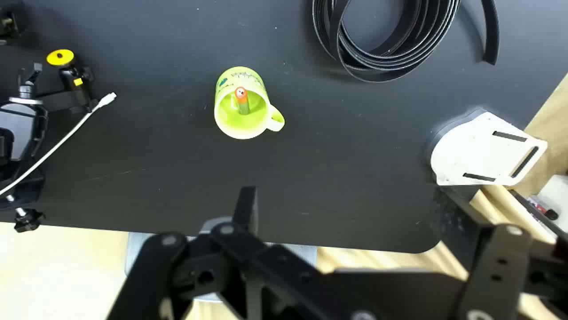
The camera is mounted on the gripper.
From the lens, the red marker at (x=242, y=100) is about 0.48 m away.
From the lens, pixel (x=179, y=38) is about 0.51 m away.
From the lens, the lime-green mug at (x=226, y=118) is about 0.54 m away.
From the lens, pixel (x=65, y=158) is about 0.59 m away.
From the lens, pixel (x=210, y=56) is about 0.53 m away.
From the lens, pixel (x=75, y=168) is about 0.60 m away.
